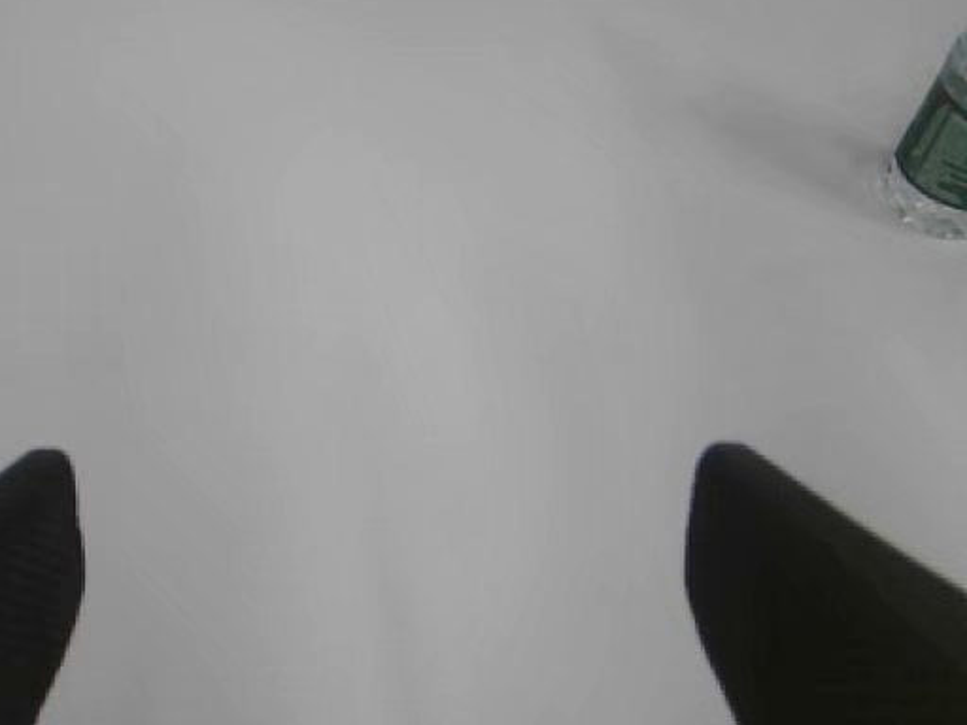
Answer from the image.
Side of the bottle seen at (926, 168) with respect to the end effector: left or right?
right
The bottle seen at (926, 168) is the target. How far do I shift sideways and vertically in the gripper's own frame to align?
Right 268 mm; down 54 mm.
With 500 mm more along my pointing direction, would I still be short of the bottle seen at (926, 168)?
No.
